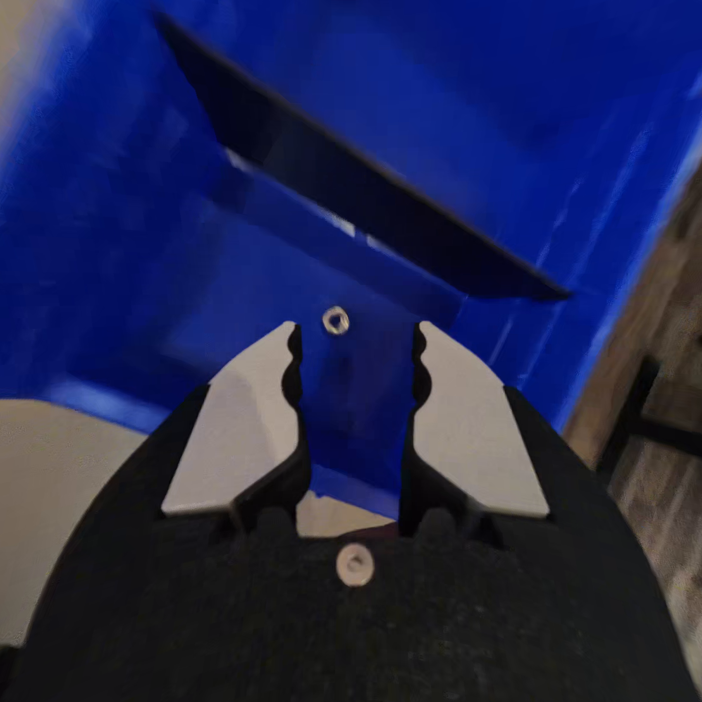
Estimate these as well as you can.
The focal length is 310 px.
which of pixel <596, 423> and pixel <273, 217> does the camera see from farther away
A) pixel <596, 423> B) pixel <273, 217>
A

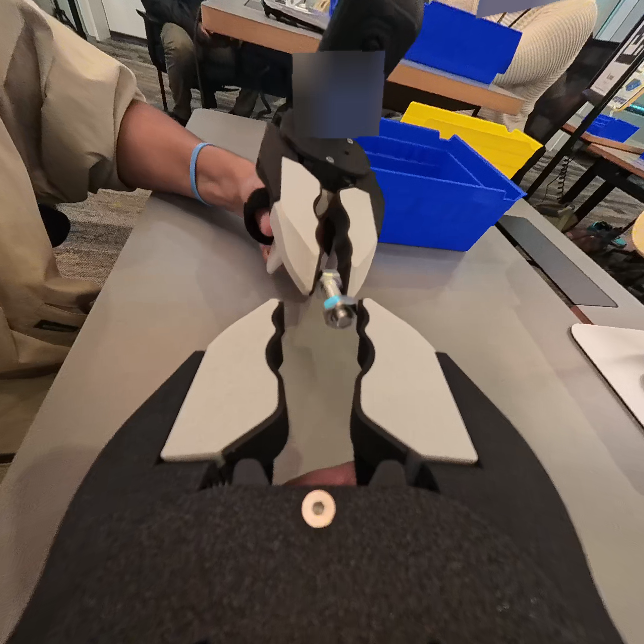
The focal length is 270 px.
which of pixel <167, 495> and pixel <63, 469> does the camera see from farther away
A) pixel <167, 495> B) pixel <63, 469>
B

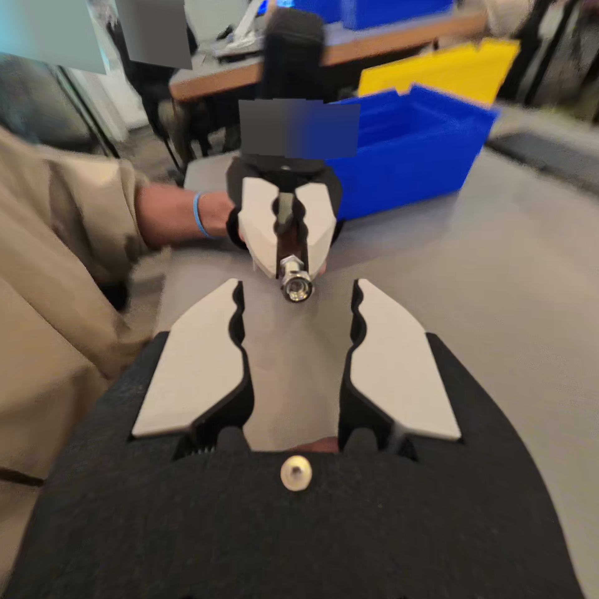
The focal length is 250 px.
which of pixel <462, 406> and pixel <35, 463> does the camera see from farther away
A) pixel <35, 463> B) pixel <462, 406>
A

